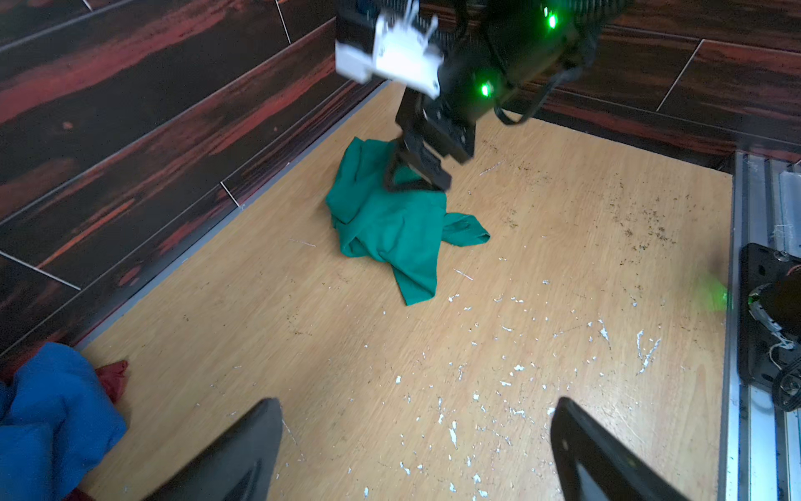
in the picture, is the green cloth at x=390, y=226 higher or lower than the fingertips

higher

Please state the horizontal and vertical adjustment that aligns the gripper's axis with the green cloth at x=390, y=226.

left by 0.015 metres / down by 0.066 metres

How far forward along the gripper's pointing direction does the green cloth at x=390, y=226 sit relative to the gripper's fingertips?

0.316 metres

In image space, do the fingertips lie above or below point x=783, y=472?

above

